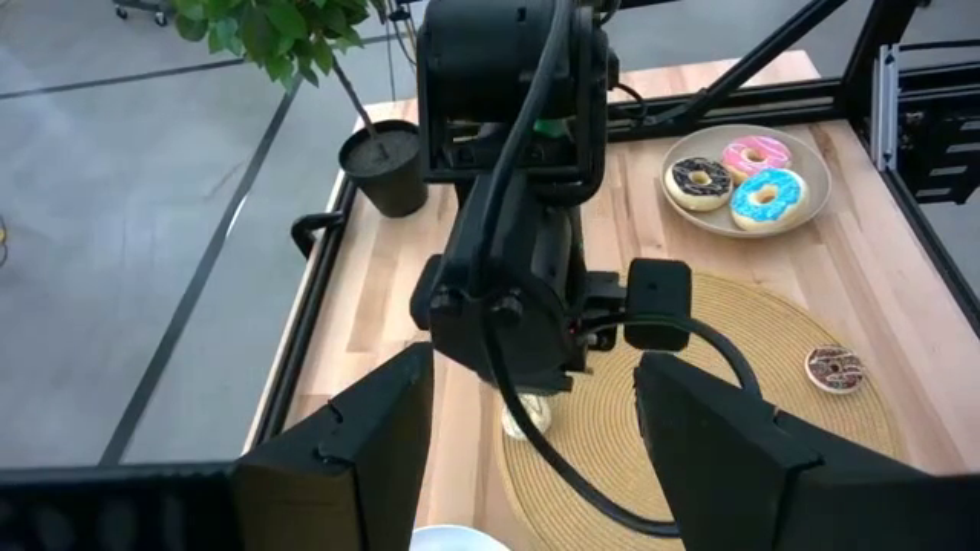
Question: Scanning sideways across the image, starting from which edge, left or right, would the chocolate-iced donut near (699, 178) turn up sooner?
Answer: right

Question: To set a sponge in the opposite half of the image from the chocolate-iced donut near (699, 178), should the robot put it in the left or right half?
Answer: left

